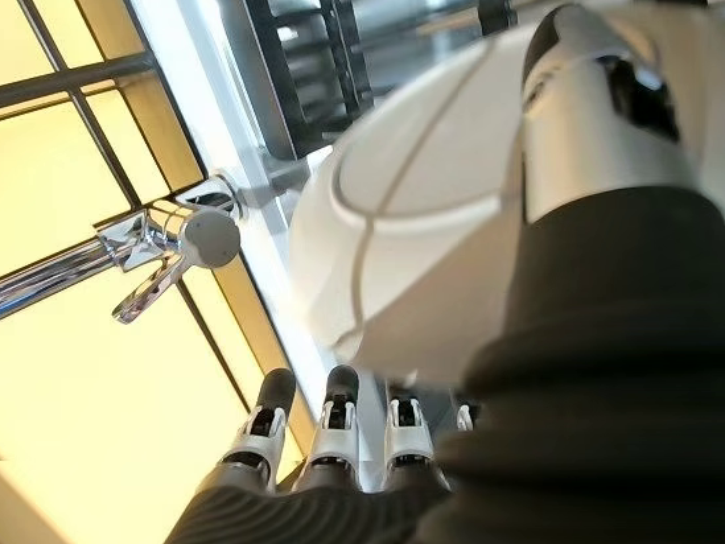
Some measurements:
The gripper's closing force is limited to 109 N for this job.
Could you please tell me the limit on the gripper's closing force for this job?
The gripper's closing force is limited to 109 N.
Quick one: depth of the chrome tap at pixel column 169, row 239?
Around 286 mm.
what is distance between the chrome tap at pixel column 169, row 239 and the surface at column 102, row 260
About 43 mm.
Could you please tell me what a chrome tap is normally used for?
Controlling the flow of water.
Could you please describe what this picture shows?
A robotic hand with black and silver fingers is close to a smooth white object, with a shiny chrome fitting with a lever on the left against a bright yellow panelled background.
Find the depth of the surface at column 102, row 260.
The camera is 270 mm from the surface at column 102, row 260.
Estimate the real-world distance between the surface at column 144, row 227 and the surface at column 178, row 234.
About 26 mm.
